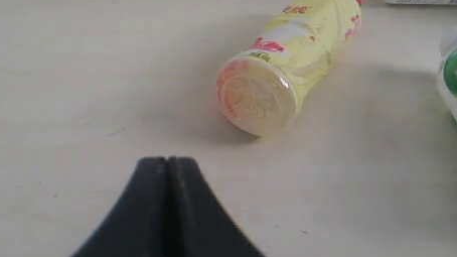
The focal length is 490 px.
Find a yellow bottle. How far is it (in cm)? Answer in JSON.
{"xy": [265, 82], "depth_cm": 32.5}
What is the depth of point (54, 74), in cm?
43.1
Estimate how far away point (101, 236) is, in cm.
8.1
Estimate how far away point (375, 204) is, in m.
0.324
